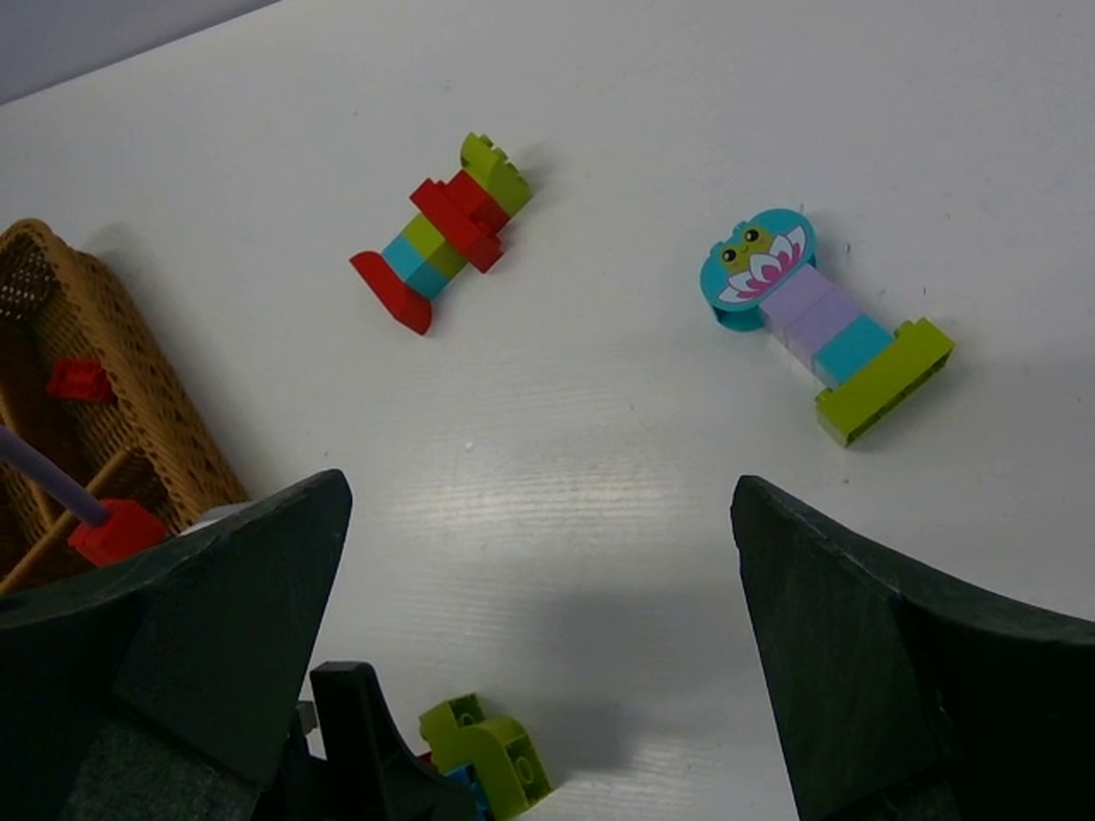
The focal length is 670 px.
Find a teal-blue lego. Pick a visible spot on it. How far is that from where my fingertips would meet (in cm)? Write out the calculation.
Where the fingertips would meet: at (536, 490), depth ≈ 14.9 cm
Teal-blue lego: at (864, 337), depth ≈ 31.1 cm
Forward = object depth − fingertip depth = 31.1 − 14.9 = 16.2 cm
Right of the fingertips ≈ 14.7 cm
Down from the fingertips ≈ -5.0 cm
Distance = √(forward² + right² + down²) = √(16.2² + 14.7² + (-5.0)²) = 22.4 cm
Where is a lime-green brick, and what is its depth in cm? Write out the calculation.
Pixel: (420, 231)
Edges: (411, 223), (458, 273)
Apparent size = √((458 − 411)² + (273 − 223)²) = 69 px
Real size ≈ 4.2 cm
Distance = focal length × real size / apparent size = 670 × 4.2 / 69 = 40.8 cm
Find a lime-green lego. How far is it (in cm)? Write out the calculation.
Pixel: (849, 409)
Edges: (824, 428), (940, 331)
Apparent size = √((940 − 824)² + (428 − 331)²) = 151 px
Real size ≈ 6.6 cm
Distance = focal length × real size / apparent size = 670 × 6.6 / 151 = 29.3 cm
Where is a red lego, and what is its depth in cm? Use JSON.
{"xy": [130, 531], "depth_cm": 21.8}
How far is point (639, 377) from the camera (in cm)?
38.1
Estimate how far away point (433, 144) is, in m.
0.479
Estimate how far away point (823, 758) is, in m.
0.097
